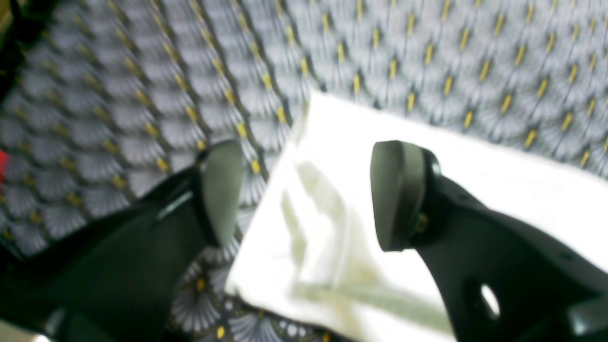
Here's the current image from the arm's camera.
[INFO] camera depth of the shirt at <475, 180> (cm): 16.6
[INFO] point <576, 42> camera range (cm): 18.1
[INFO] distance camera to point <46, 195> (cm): 16.9
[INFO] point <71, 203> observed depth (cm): 16.8
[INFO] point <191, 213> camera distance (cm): 7.7
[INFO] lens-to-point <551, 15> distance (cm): 18.3
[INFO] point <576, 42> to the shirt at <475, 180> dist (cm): 13.1
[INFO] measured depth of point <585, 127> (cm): 17.0
